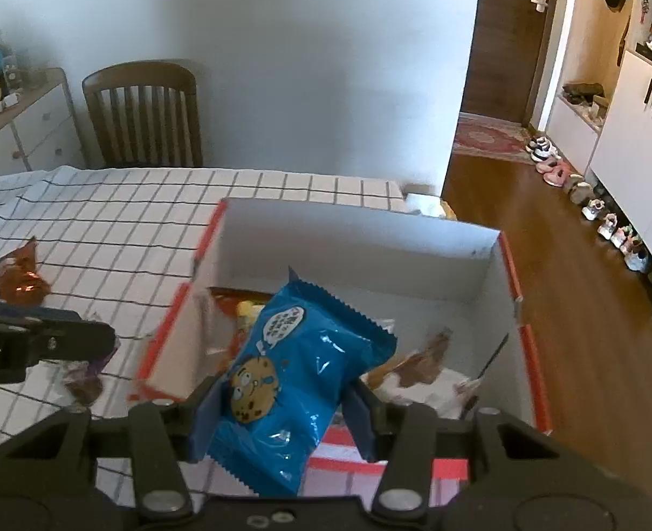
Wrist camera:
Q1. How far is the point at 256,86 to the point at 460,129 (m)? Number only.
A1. 1.817

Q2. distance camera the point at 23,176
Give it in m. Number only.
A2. 0.594

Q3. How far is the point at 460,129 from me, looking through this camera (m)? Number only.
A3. 2.498

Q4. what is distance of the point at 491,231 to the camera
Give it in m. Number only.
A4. 0.364

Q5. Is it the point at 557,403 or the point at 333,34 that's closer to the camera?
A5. point at 333,34

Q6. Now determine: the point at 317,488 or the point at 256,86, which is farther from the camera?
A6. point at 256,86

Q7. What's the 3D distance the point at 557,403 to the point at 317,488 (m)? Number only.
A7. 1.212

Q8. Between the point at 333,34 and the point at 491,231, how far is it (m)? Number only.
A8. 0.890

